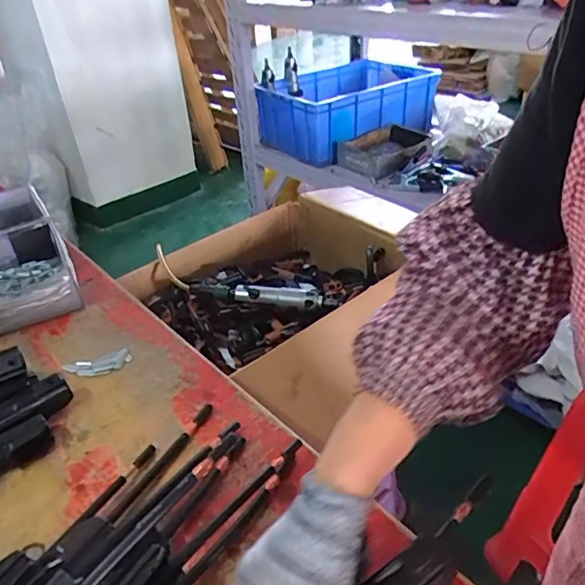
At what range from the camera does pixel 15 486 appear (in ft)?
1.630

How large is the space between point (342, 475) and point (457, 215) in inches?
7.68

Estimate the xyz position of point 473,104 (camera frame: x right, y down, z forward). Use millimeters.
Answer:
(594, -617, 1699)

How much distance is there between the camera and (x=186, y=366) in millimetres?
610

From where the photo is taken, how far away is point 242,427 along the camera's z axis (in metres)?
0.529

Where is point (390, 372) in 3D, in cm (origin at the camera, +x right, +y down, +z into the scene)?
(6.5, 5.3, 34.4)

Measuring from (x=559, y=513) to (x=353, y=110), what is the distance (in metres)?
1.232

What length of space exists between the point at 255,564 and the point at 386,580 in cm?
9.0

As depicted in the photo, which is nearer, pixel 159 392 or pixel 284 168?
pixel 159 392

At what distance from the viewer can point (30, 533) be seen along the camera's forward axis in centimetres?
45.6

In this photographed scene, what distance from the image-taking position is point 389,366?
0.346m

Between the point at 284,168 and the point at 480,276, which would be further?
the point at 284,168

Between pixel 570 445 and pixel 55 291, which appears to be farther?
pixel 570 445

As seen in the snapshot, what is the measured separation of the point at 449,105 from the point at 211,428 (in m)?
1.570

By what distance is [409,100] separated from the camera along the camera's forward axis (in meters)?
1.763

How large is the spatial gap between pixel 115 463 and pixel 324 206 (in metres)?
0.703

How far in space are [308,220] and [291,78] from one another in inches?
37.10

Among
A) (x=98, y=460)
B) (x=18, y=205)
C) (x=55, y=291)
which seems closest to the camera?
(x=98, y=460)

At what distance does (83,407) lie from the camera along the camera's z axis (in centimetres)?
57.2

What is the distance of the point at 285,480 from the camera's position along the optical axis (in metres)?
0.478

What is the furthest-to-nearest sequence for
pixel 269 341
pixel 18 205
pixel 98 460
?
pixel 18 205 > pixel 269 341 > pixel 98 460

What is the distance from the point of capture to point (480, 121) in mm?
1669

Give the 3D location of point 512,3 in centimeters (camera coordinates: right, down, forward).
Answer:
(52.2, -68.6, 122.8)
